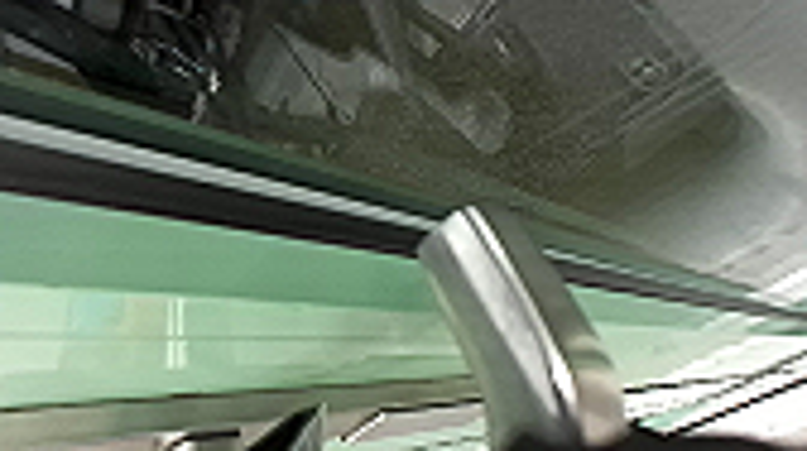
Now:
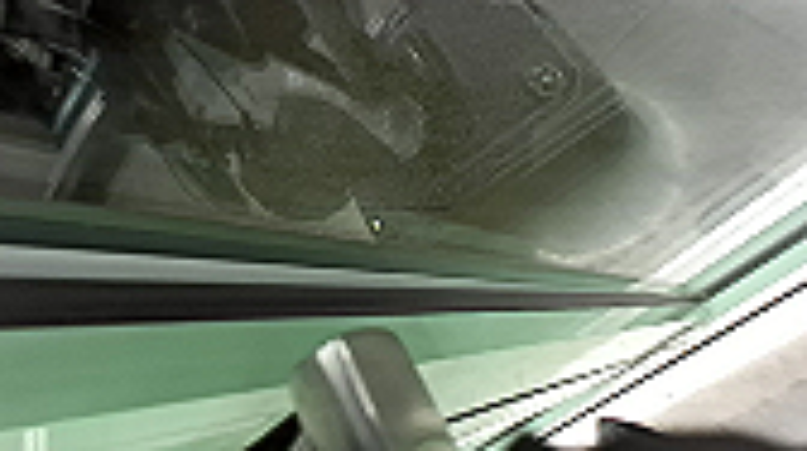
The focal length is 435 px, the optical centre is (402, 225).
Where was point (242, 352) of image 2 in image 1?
[388, 290]
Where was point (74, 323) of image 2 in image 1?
[239, 226]
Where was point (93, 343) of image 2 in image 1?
[254, 251]
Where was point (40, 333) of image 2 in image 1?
[209, 230]
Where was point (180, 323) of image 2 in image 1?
[334, 246]
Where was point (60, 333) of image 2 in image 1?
[226, 234]
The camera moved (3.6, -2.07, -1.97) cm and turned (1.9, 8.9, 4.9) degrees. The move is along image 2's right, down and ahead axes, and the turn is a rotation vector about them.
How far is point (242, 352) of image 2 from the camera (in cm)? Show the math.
Same point in image 1: (388, 290)
Lens distortion: small
Corrected for the turn = (388, 290) rotated by (-1.9, -8.9, -4.9) degrees = (326, 310)
Shift in x = 326 - 242 = 84 px
Pixels from centre = 326 - 402 = -76 px
Depth = (focal length × move right - pixels from centre × move ahead) / shift = (435 × 3.6 - (-76) × (-1.97)) / 84 = (1566 - 149.72) / 84 = 1416.28 / 84 = 16.9 cm
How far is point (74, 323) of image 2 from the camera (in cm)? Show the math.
Same point in image 1: (239, 226)
Lens distortion: small
Corrected for the turn = (239, 226) rotated by (-1.9, -8.9, -4.9) degrees = (158, 259)
Shift in x = 158 - 74 = 84 px
Pixels from centre = 158 - 402 = -244 px
Depth = (focal length × move right - pixels from centre × move ahead) / shift = (435 × 3.6 - (-244) × (-1.97)) / 84 = (1566 - 480.68) / 84 = 1085.32 / 84 = 12.9 cm
